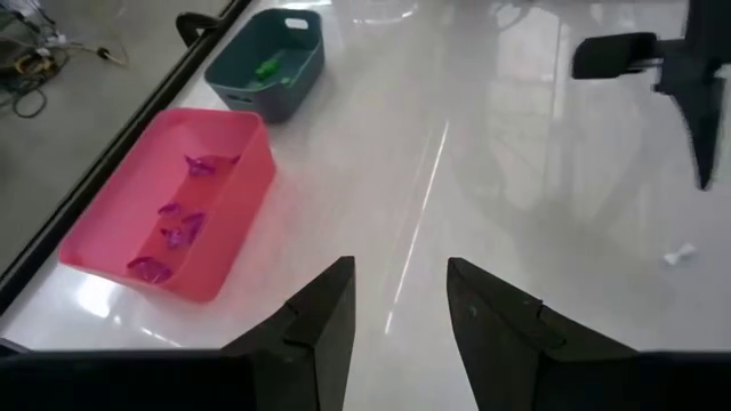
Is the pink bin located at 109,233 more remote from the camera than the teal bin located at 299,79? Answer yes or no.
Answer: no
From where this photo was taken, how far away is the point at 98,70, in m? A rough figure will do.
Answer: 2.21
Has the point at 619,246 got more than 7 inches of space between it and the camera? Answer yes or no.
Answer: yes
